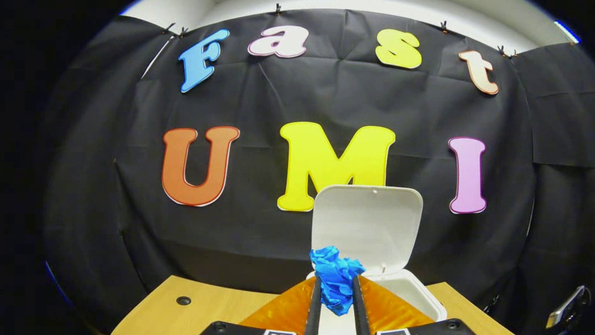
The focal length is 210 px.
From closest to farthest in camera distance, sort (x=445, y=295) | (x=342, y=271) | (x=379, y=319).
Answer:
(x=379, y=319)
(x=342, y=271)
(x=445, y=295)

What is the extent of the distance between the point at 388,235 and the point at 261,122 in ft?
1.646

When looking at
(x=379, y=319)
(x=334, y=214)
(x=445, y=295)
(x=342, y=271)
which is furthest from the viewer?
(x=445, y=295)

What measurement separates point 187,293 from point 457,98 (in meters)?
1.238

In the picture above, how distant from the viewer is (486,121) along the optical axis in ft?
1.672

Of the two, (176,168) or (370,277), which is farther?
(176,168)

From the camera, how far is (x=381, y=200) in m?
0.287

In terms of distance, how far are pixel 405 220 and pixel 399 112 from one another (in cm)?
44.4

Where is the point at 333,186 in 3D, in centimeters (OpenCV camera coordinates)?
(5.3, 3.2, 29.3)

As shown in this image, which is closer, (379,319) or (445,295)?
(379,319)

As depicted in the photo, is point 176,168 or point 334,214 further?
point 176,168

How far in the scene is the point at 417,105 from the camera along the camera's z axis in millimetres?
567

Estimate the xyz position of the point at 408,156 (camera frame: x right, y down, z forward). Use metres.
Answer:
(0.339, -0.045, 0.560)

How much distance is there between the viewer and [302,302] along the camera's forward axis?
92 mm

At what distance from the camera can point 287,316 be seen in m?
0.076

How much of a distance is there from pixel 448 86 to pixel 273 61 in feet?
2.101

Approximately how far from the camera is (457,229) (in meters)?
0.501

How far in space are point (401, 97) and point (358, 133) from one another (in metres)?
0.215

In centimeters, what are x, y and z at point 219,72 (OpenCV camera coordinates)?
(-30.0, -39.0, 62.4)

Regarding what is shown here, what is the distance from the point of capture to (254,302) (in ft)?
1.610

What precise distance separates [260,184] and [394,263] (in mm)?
430

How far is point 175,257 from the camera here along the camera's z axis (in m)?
0.577

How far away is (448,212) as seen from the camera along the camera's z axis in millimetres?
511
